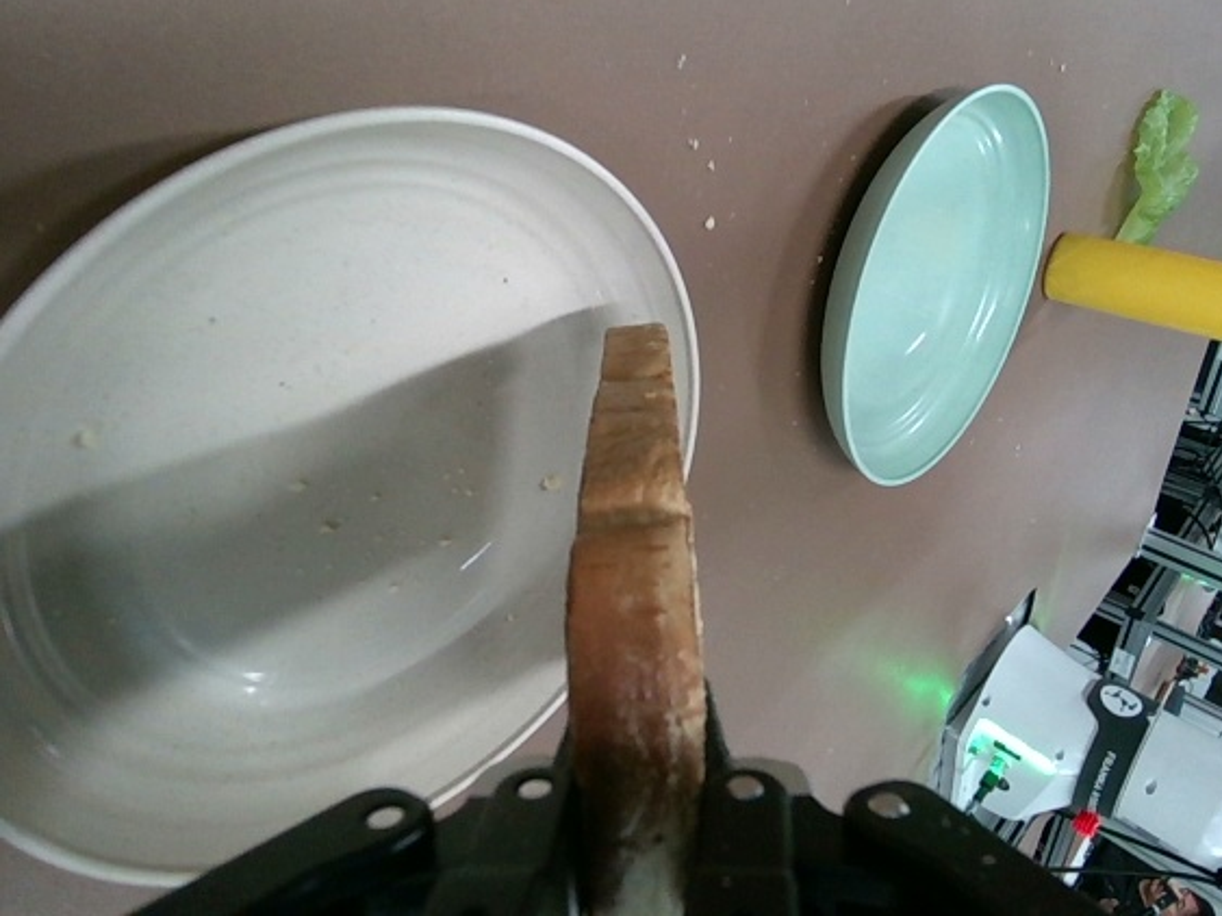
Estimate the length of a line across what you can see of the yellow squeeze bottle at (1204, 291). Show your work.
Real size ≈ 4.9 cm
Endpoints: (1195, 335), (1211, 260)
Apparent size = √((1211 − 1195)² + (335 − 260)²) = 77 px
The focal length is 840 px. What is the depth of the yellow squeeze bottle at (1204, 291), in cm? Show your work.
Distance from the camera = focal length × real size ÷ apparent size = 840 × 4.9 ÷ 77 = 53.5 cm
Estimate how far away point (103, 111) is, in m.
0.16
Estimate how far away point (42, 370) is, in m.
0.15
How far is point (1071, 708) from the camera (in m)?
0.79
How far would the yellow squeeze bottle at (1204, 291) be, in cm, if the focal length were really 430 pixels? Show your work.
Distance from the camera = focal length × real size ÷ apparent size = 430 × 4.9 ÷ 77 = 27.4 cm
